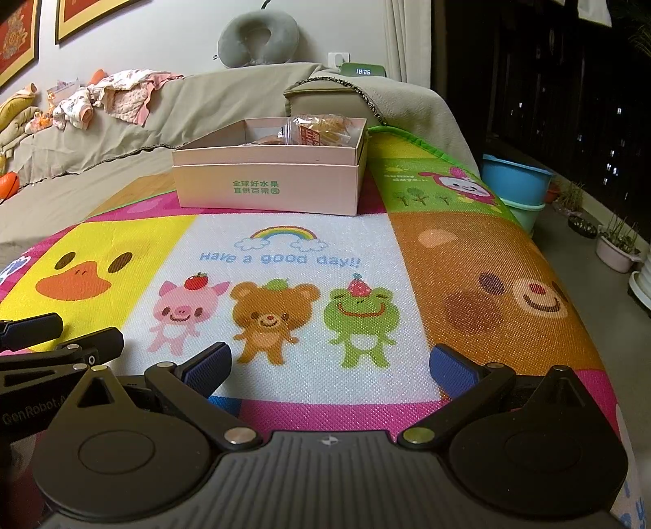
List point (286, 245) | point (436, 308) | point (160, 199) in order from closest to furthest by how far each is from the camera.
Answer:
point (436, 308) < point (286, 245) < point (160, 199)

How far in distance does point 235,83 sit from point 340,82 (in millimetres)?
652

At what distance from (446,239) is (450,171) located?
0.639 feet

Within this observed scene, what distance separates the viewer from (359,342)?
0.156 meters

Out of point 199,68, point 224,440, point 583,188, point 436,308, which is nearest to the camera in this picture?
point 224,440

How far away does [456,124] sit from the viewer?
0.389 metres

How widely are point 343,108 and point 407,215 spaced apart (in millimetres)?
226

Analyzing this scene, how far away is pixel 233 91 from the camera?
82.0cm

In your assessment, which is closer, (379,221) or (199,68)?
(379,221)

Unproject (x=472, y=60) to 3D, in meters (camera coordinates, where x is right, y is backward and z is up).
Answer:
(0.407, -0.639, 0.633)

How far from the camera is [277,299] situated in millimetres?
183

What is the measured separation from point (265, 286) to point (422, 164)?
12.27 inches

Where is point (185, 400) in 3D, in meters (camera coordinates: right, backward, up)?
(-0.037, -0.065, -0.031)

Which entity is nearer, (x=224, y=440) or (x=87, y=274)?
(x=224, y=440)

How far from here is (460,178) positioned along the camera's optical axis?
0.360 m

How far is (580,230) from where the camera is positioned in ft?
4.330

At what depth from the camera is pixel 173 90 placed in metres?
0.788

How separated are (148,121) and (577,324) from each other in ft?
3.971

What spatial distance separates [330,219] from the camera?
26.8 centimetres

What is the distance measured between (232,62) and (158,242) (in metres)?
0.974

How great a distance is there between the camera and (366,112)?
387 mm

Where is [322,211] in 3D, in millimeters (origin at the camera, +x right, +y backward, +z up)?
(-9, -274, 60)

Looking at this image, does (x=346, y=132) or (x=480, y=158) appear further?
(x=480, y=158)
